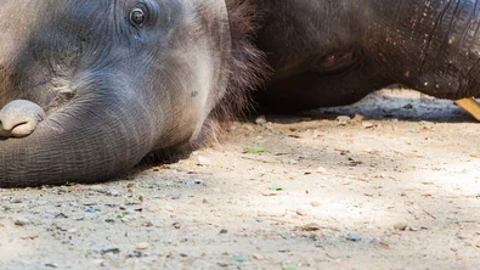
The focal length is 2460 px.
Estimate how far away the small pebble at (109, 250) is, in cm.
531.6
